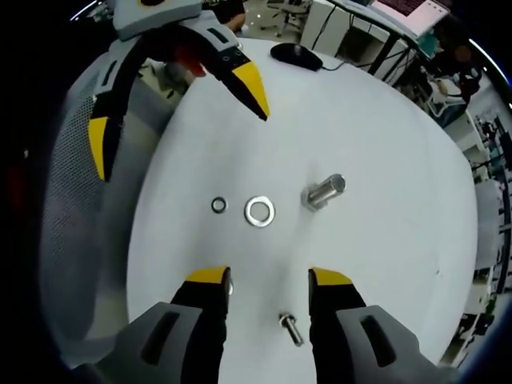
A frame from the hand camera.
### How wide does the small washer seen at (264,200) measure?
about 3.4 centimetres

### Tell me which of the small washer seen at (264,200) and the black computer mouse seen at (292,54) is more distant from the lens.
the black computer mouse

